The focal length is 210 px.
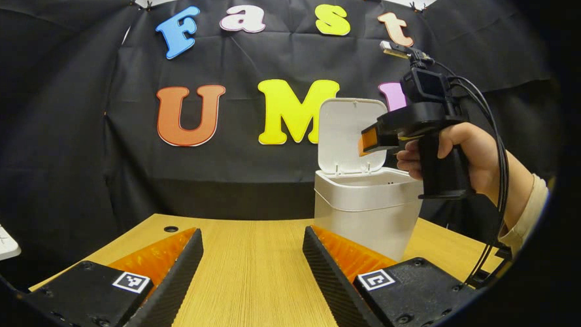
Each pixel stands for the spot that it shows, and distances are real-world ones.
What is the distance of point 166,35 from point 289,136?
2.643 feet

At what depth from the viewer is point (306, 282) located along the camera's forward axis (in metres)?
0.406

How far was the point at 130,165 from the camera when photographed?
689 mm

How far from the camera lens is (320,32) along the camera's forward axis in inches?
31.85

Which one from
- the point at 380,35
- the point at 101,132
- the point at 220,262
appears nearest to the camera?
the point at 220,262

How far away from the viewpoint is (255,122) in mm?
795

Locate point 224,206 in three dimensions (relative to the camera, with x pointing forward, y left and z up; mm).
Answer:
(773, 252, -195)

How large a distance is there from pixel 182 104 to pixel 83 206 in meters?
0.668

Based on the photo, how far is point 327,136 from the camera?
48.4 centimetres

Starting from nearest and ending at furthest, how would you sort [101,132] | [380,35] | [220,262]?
[220,262]
[101,132]
[380,35]

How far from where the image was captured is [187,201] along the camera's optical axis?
74.8 cm

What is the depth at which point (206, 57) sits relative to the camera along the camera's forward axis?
2.417ft

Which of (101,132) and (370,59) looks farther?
(370,59)

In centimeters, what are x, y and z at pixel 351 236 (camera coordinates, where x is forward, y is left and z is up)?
(31.7, -10.5, -13.7)

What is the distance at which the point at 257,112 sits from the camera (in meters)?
0.796

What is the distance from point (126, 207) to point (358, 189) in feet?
3.013

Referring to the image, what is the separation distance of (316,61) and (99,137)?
103.5 centimetres

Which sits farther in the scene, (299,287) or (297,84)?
(297,84)

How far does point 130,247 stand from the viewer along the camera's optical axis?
1.374ft

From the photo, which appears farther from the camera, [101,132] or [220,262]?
[101,132]

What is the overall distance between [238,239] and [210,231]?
11.1cm

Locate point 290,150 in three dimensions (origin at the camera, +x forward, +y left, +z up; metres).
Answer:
(0.817, -0.001, 0.059)

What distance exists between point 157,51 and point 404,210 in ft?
3.638
